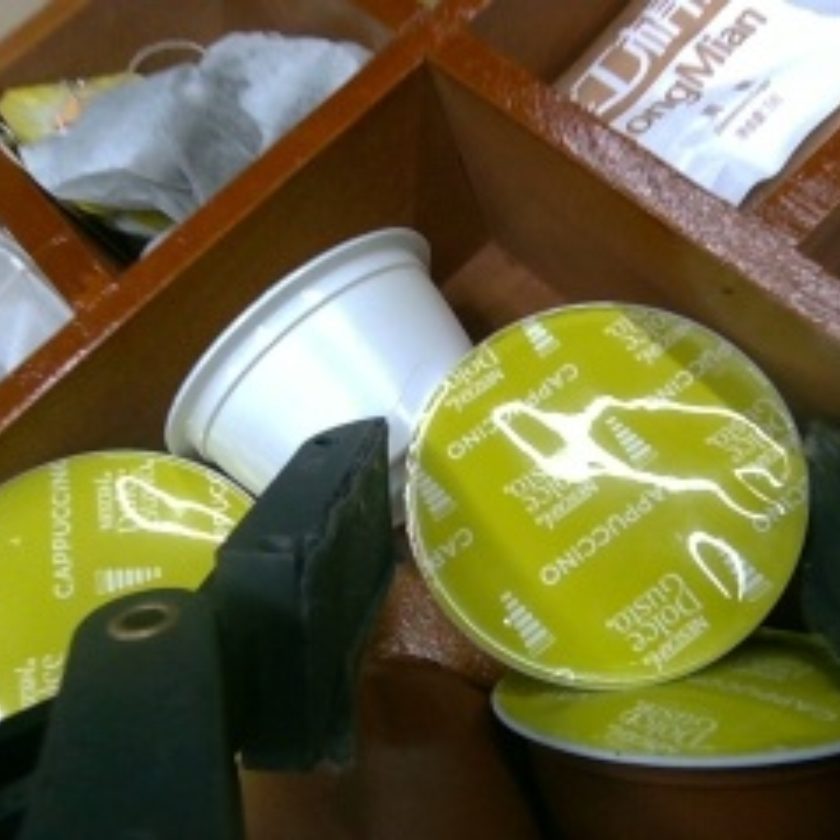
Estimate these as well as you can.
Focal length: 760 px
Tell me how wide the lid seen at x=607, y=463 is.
Approximately 0.047m.
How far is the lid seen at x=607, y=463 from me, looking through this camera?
Its depth is about 0.101m.
